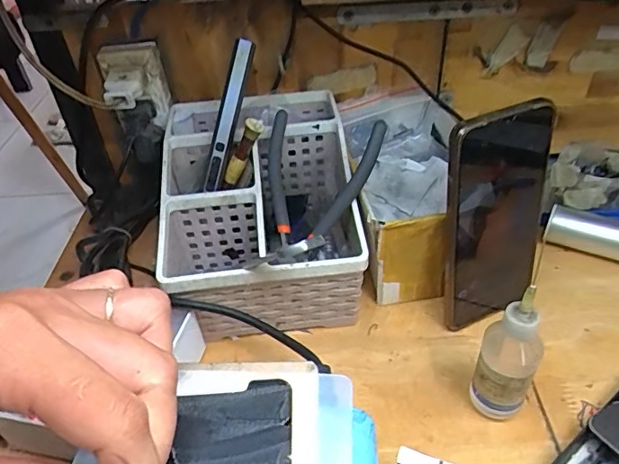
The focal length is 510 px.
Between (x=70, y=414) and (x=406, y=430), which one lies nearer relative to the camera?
(x=70, y=414)

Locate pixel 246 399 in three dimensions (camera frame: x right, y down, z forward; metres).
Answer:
(-0.026, 0.070, 0.212)

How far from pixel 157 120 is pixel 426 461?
361 mm

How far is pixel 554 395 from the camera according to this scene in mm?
350

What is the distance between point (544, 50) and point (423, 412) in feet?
1.10

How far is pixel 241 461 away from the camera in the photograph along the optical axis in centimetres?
19.1

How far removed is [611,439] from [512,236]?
0.814 feet

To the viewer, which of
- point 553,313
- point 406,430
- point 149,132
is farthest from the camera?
point 149,132

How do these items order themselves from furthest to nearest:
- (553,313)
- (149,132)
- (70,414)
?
(149,132), (553,313), (70,414)

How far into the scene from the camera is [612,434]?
12.02 inches

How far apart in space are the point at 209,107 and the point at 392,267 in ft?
0.75

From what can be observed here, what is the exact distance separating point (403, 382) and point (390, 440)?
0.151 feet

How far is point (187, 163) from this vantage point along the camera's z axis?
0.45 metres

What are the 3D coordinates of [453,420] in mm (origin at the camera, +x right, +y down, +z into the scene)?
(97, 127, 344)

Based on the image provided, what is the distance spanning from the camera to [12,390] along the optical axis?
14.9 centimetres

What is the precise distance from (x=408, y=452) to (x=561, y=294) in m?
0.21

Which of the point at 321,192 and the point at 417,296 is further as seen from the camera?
the point at 321,192

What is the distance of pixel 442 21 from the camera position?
444mm

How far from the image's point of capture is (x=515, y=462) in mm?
318

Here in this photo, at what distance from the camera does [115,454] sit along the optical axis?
156 mm

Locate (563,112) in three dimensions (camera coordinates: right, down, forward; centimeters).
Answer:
(24.2, -11.4, 48.6)

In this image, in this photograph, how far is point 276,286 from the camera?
368 mm

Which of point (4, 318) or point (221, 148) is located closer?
point (4, 318)
